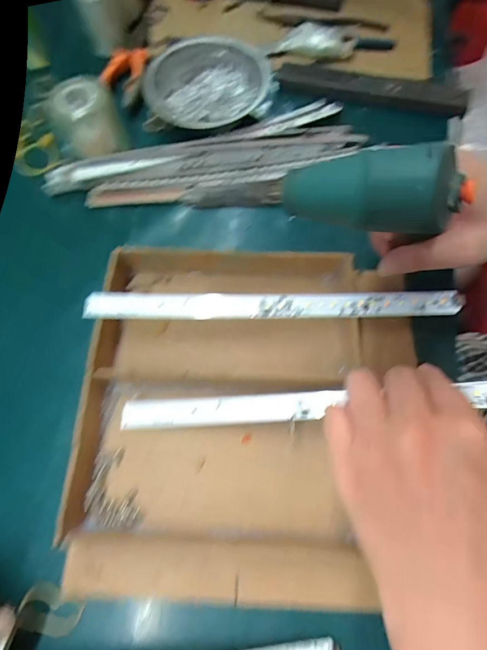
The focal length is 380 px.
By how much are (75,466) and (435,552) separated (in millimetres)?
221

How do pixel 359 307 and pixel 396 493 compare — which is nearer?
pixel 396 493

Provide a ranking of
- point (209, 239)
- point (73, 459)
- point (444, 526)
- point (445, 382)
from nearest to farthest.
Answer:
1. point (444, 526)
2. point (445, 382)
3. point (73, 459)
4. point (209, 239)

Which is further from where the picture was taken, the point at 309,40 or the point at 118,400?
the point at 309,40

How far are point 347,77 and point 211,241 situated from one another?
24.9cm

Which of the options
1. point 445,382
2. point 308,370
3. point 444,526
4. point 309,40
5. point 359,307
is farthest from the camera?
point 309,40

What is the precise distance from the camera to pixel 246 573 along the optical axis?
0.836 feet

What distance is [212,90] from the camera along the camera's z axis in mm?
418

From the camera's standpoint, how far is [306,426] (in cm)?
26.7

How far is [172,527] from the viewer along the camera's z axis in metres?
0.268

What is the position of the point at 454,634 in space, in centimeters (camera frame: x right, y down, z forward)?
(8.8, 12.9, 15.6)

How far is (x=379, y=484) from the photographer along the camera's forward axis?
180mm

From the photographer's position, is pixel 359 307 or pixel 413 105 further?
pixel 413 105

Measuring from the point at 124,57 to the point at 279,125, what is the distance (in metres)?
0.192

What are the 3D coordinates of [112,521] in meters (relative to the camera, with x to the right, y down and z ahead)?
(-0.092, 0.139, 0.265)

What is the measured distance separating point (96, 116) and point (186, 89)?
0.391ft

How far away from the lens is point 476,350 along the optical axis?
0.427 metres

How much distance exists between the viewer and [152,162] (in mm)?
368

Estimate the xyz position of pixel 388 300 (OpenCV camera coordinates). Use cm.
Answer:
(11.2, -1.9, 29.1)

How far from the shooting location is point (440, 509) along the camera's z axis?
166 millimetres

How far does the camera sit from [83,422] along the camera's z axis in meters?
0.268

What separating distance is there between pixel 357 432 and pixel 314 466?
0.090m

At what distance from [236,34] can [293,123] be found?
18.3 centimetres
